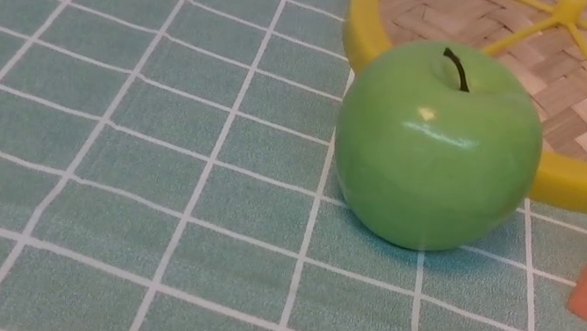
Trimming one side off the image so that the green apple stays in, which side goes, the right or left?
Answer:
left
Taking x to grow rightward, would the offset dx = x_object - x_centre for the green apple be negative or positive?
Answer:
positive
